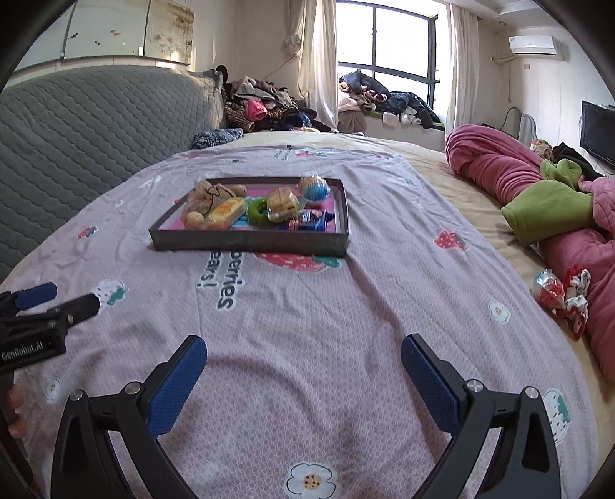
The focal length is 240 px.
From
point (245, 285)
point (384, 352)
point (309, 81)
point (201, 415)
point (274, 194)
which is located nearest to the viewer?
point (201, 415)

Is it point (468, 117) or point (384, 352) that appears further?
point (468, 117)

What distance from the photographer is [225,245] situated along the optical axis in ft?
1.020

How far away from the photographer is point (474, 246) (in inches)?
12.96

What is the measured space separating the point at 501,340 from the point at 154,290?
1.270 feet

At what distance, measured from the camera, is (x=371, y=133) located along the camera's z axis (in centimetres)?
239.1

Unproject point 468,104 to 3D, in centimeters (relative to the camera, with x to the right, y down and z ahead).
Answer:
(199.7, -200.3, 182.9)

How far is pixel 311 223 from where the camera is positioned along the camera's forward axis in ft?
1.036

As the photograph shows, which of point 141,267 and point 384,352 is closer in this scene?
point 384,352

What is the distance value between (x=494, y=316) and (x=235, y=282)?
0.973 ft

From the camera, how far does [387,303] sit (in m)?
0.208

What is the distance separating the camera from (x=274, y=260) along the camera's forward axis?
29.5 centimetres

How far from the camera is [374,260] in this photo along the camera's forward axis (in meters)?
0.288

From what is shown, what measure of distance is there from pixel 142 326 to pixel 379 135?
2941mm

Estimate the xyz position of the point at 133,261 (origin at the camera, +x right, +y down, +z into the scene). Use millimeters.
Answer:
(-258, -11, 285)

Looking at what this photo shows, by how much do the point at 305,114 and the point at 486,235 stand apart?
6.808ft

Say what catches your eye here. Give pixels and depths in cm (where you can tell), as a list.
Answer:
- grey quilted headboard (88, 127)
- blue ball (315, 188): 38.2 cm
- green ring (256, 211)
- dark shallow tray (250, 243): 30.6 cm
- blue packet (313, 220): 32.1 cm

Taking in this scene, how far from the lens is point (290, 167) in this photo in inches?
23.40
